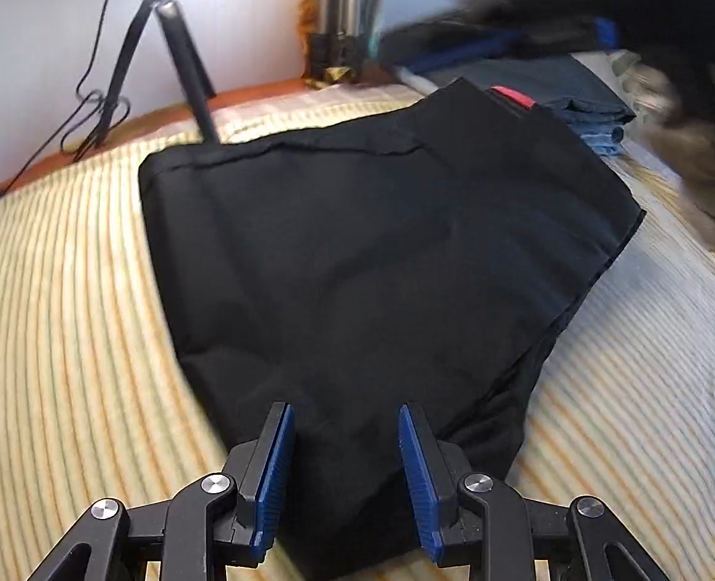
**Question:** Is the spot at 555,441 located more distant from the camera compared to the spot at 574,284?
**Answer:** No

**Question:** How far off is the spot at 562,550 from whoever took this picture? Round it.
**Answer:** Looks like 0.06 m.

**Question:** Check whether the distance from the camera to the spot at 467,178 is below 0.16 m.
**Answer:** No

